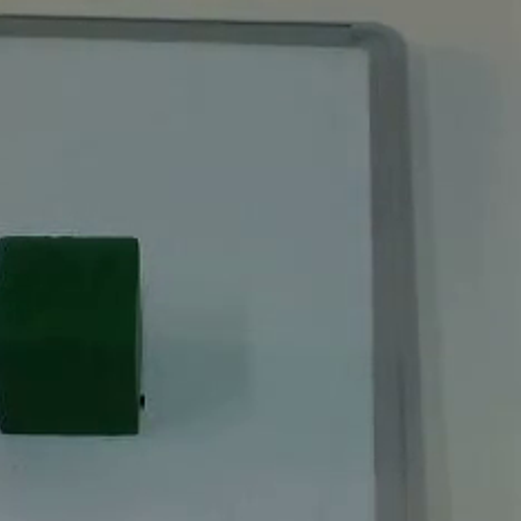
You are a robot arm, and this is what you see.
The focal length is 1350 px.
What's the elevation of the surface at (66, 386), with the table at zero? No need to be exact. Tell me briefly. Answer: It's 3 cm up.
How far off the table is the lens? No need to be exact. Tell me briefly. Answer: The camera is at 38 cm.
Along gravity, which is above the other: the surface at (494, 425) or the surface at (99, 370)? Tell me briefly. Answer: It's the surface at (99, 370).
